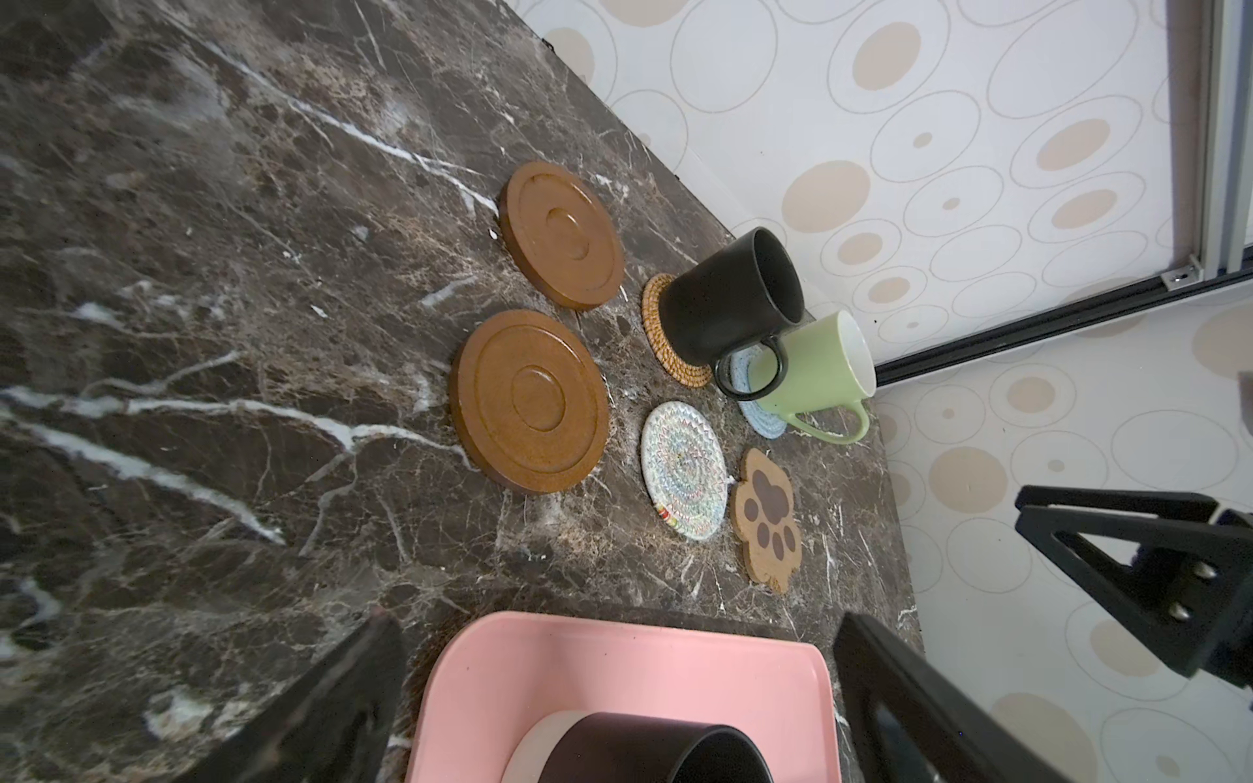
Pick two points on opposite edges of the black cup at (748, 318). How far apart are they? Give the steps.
Actual span ~ 11.6 cm
Opposite edges: (683, 360), (800, 286)
Span in the image = sqrt((800 - 683)**2 + (360 - 286)**2) = 138 px
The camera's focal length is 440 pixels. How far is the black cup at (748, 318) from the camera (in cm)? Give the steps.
Depth = focal length * actual span / span in the image = 440 * 11.6 / 138 = 37.0 cm
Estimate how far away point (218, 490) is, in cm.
16.8
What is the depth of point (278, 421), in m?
0.19
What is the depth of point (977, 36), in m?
0.41
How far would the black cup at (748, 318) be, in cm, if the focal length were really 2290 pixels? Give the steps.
Depth = focal length * actual span / span in the image = 2290 * 11.6 / 138 = 192.5 cm
